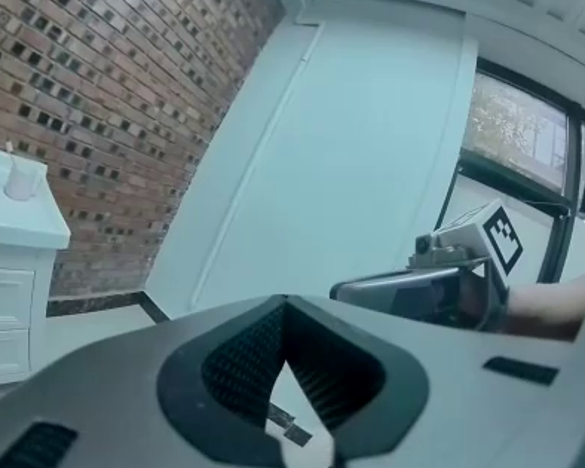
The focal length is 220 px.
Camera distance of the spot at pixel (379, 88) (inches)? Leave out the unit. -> 40.7
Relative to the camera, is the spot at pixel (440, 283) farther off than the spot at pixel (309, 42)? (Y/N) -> N.
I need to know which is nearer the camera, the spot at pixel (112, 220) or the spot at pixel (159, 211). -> spot at pixel (112, 220)
